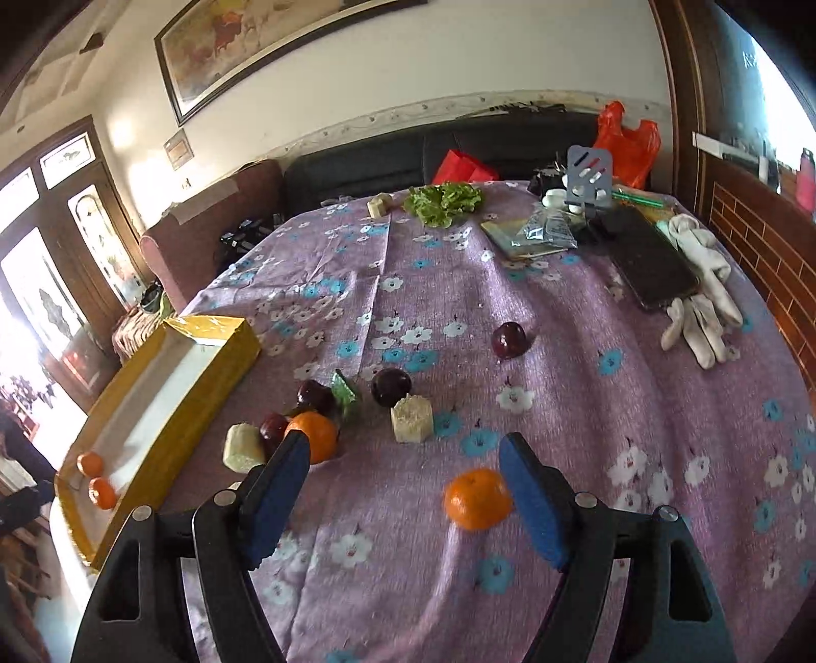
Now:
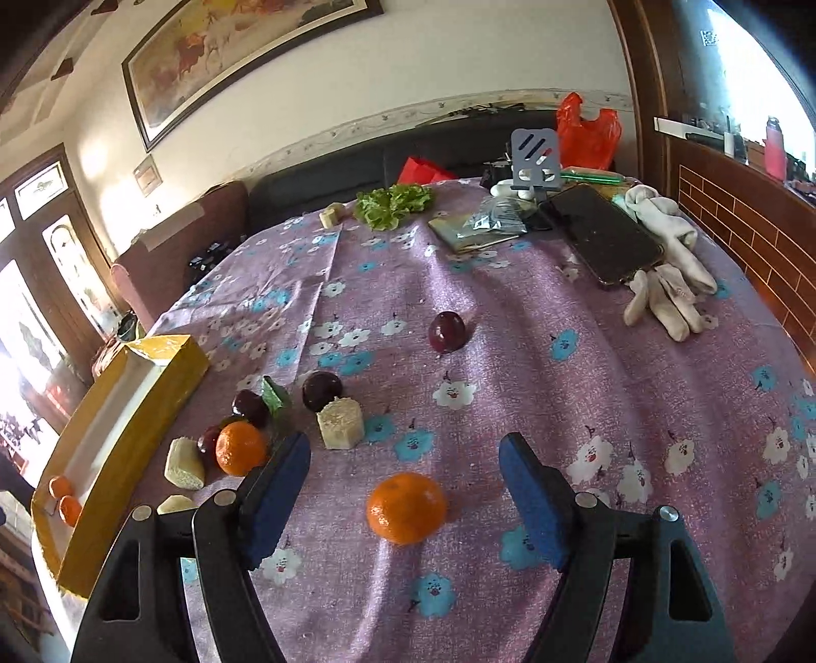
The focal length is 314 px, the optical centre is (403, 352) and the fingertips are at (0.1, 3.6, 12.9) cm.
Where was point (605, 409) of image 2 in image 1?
[643, 423]
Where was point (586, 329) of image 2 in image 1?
[629, 350]
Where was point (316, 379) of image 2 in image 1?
[386, 375]
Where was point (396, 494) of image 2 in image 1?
[475, 486]
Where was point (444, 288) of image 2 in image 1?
[503, 296]
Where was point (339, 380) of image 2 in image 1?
[408, 377]
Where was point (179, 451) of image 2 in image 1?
[241, 437]
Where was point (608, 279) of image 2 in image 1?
[649, 303]
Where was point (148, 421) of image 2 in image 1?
[201, 404]
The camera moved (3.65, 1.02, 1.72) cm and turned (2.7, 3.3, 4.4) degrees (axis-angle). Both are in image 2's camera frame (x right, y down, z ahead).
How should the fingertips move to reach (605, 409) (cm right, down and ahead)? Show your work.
Match in image 1: (643, 423)
Lens distortion: too large to triangulate
Estimated depth ~ 13.7 cm
Right of the camera ~ 10.5 cm
Down from the camera ~ 3.0 cm
From the fingertips = (right, down, depth) - fingertips = (10.5, 3.0, 13.7) - (0.1, 3.6, 12.9) = (10.4, -0.6, 0.8) cm
Between the fingers? no
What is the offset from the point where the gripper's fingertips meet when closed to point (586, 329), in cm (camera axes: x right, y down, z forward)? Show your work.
Match in image 1: (629, 350)
Lens distortion: too large to triangulate
Estimated depth ~ 18.1 cm
Right of the camera ~ 12.0 cm
Down from the camera ~ -1.5 cm
From the fingertips = (right, down, depth) - fingertips = (12.0, -1.5, 18.1) - (0.1, 3.6, 12.9) = (11.9, -5.1, 5.2) cm
Between the fingers? no
